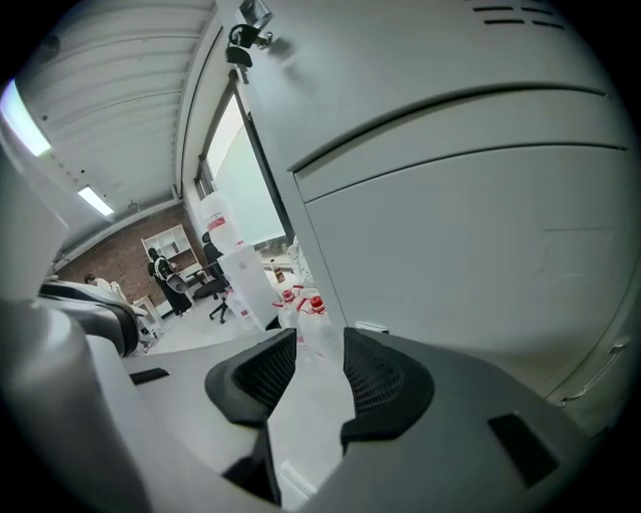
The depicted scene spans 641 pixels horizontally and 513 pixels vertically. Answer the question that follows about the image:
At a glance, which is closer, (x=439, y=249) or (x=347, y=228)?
(x=439, y=249)

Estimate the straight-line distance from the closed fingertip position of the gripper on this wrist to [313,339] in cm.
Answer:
73.1

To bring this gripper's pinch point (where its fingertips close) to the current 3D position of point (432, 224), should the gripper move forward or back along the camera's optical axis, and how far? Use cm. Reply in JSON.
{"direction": "back", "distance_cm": 2.5}

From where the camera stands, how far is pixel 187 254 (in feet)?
9.841

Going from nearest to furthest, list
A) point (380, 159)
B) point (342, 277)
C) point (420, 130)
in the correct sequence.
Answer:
point (420, 130)
point (380, 159)
point (342, 277)

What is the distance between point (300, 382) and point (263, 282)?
83.6 cm

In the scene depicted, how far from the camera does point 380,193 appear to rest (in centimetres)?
9.4

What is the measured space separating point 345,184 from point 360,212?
0.078 feet

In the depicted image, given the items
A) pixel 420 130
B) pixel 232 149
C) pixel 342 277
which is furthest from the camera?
pixel 232 149

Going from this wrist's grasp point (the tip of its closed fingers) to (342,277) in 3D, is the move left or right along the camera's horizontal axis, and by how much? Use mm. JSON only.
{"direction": "right", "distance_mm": 30}

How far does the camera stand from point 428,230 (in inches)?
3.31

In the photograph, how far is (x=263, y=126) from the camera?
0.389 feet

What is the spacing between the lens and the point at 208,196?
1.043 m

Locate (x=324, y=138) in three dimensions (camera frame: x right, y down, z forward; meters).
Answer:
(0.003, -0.082, 0.093)

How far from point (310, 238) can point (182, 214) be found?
4322mm

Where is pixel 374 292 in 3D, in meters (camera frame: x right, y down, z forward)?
(0.052, 0.036, 0.135)

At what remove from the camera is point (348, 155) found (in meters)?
0.093

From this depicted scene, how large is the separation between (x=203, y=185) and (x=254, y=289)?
2.692m

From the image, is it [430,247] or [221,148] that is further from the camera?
[221,148]

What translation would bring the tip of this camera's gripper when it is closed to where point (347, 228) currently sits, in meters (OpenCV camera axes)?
(0.030, -0.074, 0.016)

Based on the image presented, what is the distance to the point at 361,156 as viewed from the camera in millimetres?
89

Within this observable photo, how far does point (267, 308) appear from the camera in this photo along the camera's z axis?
1245 mm

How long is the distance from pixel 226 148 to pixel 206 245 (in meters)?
1.423

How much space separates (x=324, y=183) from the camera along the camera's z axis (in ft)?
0.381

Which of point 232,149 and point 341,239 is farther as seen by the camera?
point 232,149

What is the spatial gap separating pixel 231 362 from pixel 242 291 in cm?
128.9

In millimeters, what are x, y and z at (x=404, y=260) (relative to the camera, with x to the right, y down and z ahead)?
(63, 4, 103)
